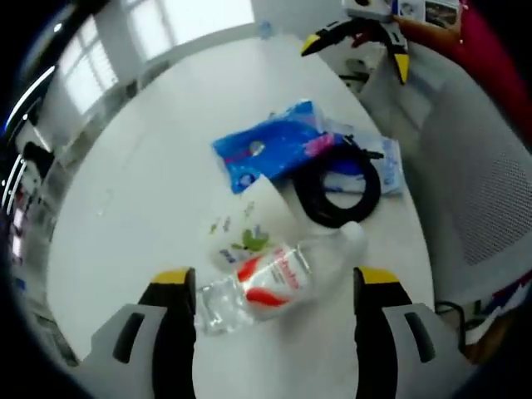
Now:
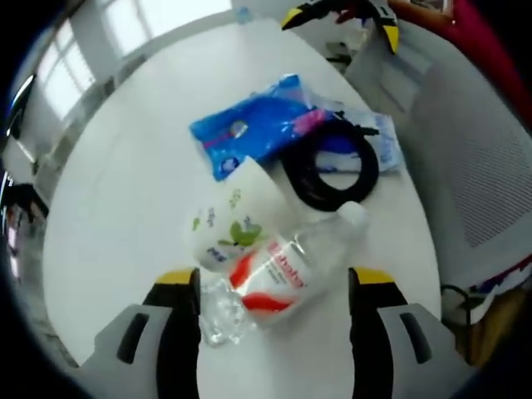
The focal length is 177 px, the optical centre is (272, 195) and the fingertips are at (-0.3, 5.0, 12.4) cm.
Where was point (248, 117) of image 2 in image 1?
[266, 138]
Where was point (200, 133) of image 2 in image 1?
[222, 150]
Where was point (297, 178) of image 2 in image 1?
[305, 196]
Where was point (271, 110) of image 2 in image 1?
[286, 133]
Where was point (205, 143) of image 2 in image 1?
[226, 159]
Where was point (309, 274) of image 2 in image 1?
[305, 278]
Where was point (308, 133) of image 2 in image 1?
[317, 156]
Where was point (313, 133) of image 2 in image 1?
[322, 156]
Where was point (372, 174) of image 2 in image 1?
[374, 196]
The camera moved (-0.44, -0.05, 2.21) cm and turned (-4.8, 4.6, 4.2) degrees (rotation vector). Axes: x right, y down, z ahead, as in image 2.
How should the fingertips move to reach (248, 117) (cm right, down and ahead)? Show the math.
Same point in image 1: (266, 138)
Lens distortion: small
Corrected for the turn = (266, 138) rotated by (4.8, -4.6, -4.2) degrees = (246, 122)
Disparity in y = 122 - 117 = 5 px, too small to triangulate
Depth by eye ≈ 17.7 cm
Right of the camera ≈ -2.6 cm
Down from the camera ≈ -8.4 cm
From the fingertips = (right, down, depth) - fingertips = (-2.6, -8.4, 17.7) - (-0.3, 5.0, 12.4) = (-2.3, -13.4, 5.3) cm
If I closed now, would that point be between the fingertips? no
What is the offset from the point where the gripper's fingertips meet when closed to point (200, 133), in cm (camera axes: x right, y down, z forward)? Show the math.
Same point in image 1: (222, 150)
Lens distortion: small
Corrected for the turn = (222, 150) rotated by (4.8, -4.6, -4.2) degrees = (201, 137)
Disparity in y = 137 - 133 = 4 px, too small to triangulate
Depth by eye ≈ 16.2 cm
Right of the camera ≈ -7.4 cm
Down from the camera ≈ -6.3 cm
From the fingertips = (right, down, depth) - fingertips = (-7.4, -6.3, 16.2) - (-0.3, 5.0, 12.4) = (-7.1, -11.3, 3.8) cm
If I closed now, would that point be between the fingertips? no
